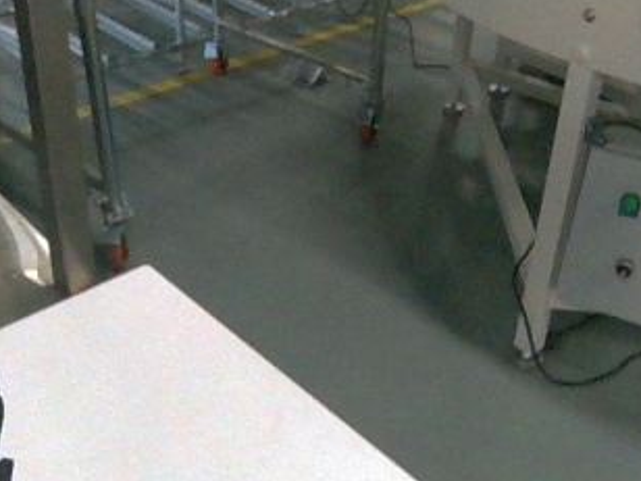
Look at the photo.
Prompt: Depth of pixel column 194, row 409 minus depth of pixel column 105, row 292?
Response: -8.3 centimetres

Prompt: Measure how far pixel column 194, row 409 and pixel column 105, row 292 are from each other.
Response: 12.4 centimetres

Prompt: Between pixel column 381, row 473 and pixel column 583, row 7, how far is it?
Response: 103.4 centimetres

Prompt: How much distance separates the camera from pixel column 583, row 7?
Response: 127.5 centimetres

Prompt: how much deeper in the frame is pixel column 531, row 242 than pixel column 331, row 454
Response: 126.9 centimetres

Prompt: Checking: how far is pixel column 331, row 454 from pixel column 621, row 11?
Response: 101.0 centimetres

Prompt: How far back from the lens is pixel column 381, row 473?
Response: 43.1 centimetres

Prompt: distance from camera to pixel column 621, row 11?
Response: 123.5 centimetres

